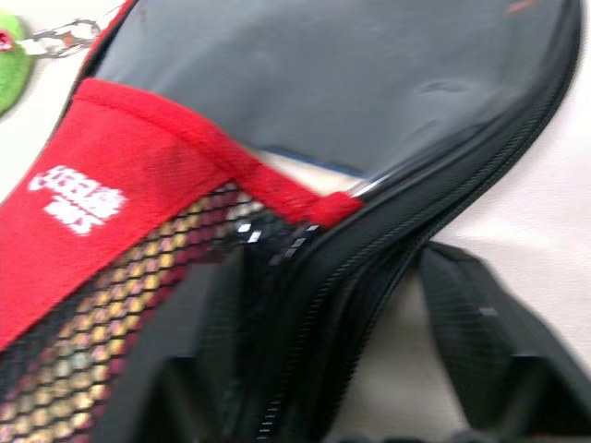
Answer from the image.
Of the pair the spot at pixel (539, 378) and the spot at pixel (151, 253), the one farther out is the spot at pixel (151, 253).
The segment joining the spot at pixel (203, 399) and the spot at pixel (319, 275) has a length of 0.039 m.
From the viewpoint of this photo, the spot at pixel (121, 162) is 0.110 m away.
When the spot at pixel (304, 272) and the spot at pixel (247, 54) are compared by camera distance, the farther is the spot at pixel (247, 54).
The distance separating the spot at pixel (247, 54) and the spot at pixel (304, 272) is roughly 0.081 m.
As far as I can tell, the spot at pixel (319, 275) is 0.091 m from the camera.
The range from the camera to the spot at pixel (203, 399) is 0.065 m.
The spot at pixel (151, 253) and the spot at pixel (539, 378) are 0.090 m apart.
